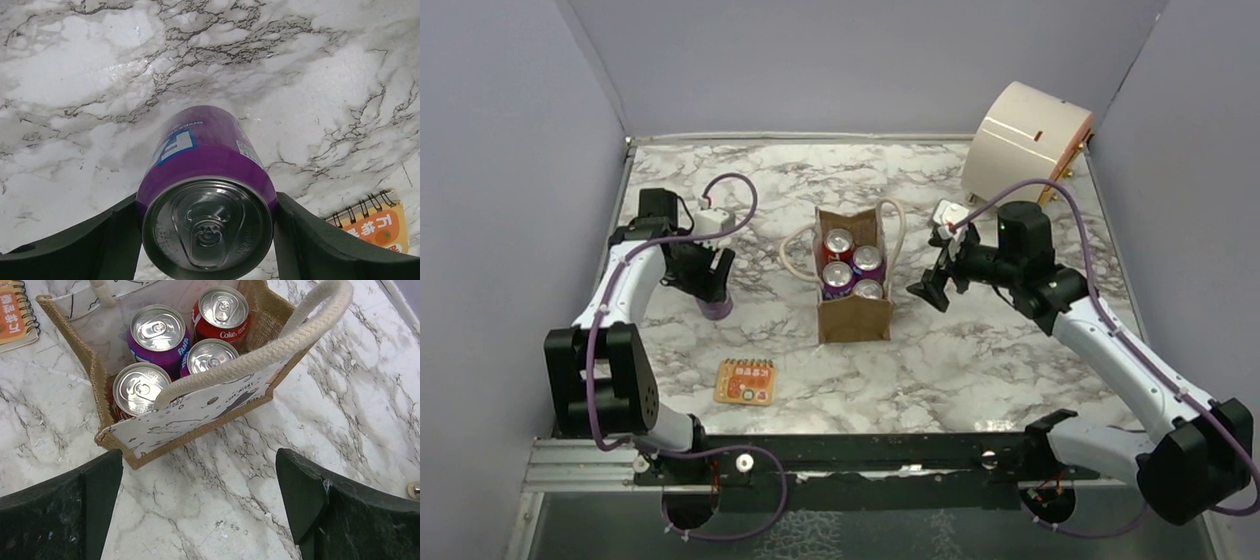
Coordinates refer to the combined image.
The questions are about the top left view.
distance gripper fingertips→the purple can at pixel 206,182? 4cm
